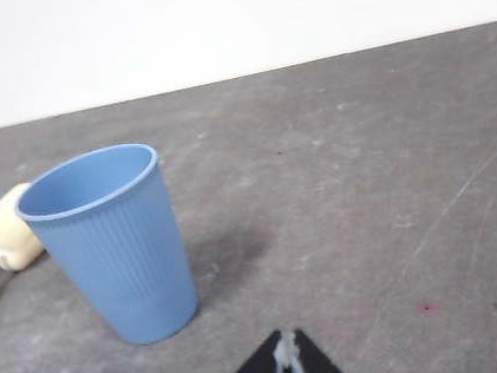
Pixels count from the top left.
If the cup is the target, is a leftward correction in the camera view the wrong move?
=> no
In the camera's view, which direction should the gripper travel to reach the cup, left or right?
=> left
